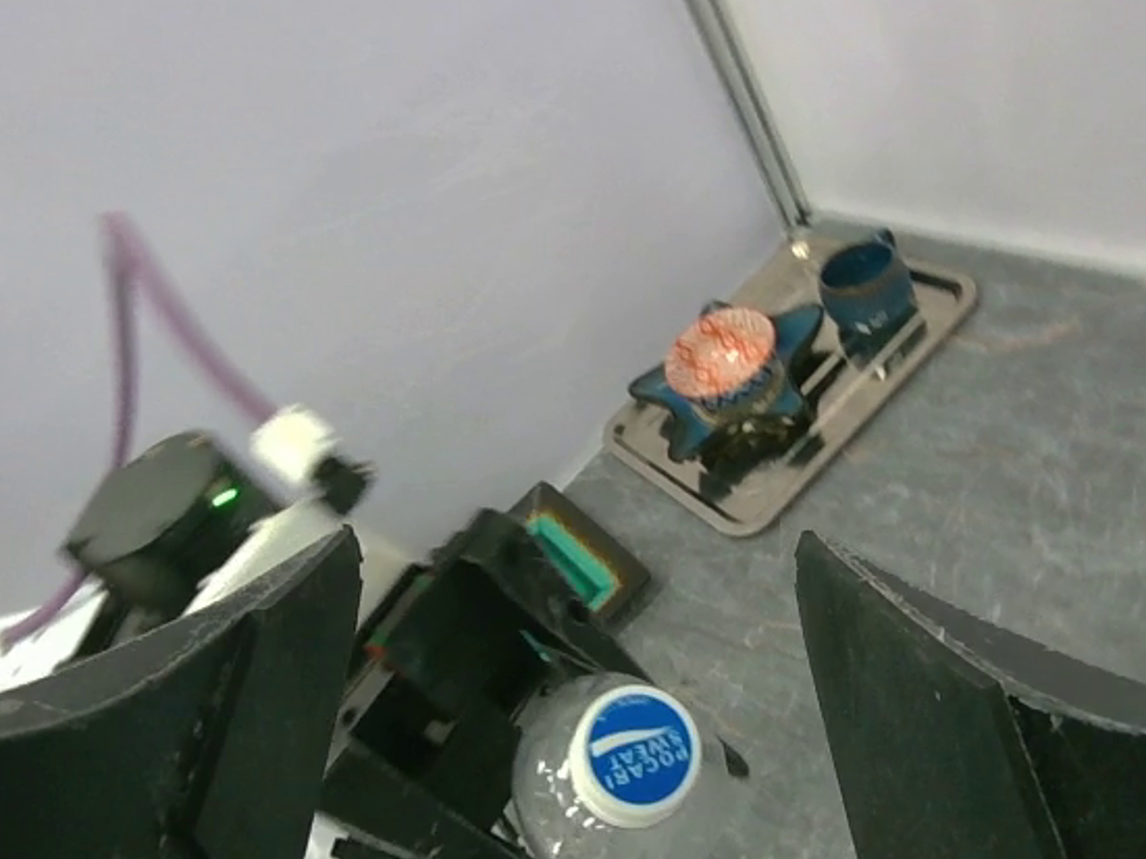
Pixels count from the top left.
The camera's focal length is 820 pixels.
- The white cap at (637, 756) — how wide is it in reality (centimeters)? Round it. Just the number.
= 3
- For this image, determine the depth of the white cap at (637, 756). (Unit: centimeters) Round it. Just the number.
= 19
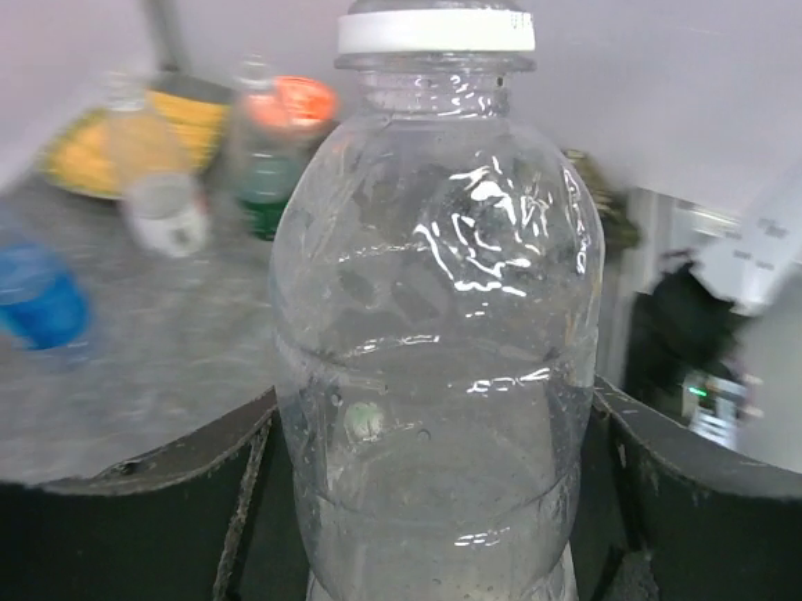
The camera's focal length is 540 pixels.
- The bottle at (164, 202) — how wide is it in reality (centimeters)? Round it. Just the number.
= 6
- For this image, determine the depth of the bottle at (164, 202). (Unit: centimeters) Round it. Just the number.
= 47
